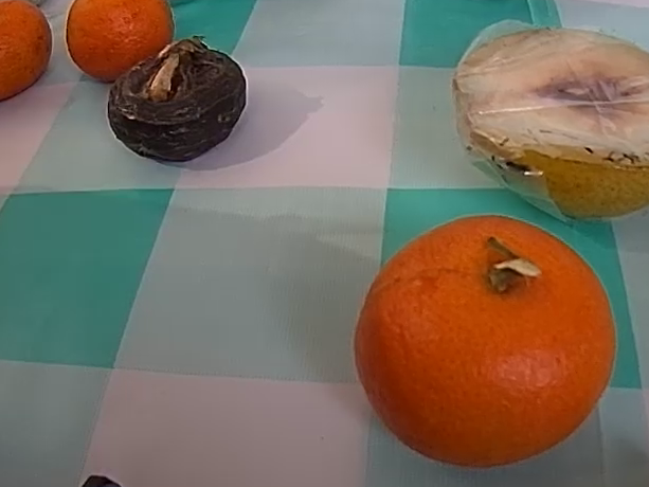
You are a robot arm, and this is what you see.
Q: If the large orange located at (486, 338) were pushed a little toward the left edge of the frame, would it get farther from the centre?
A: no
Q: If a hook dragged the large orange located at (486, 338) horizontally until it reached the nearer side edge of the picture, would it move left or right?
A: right
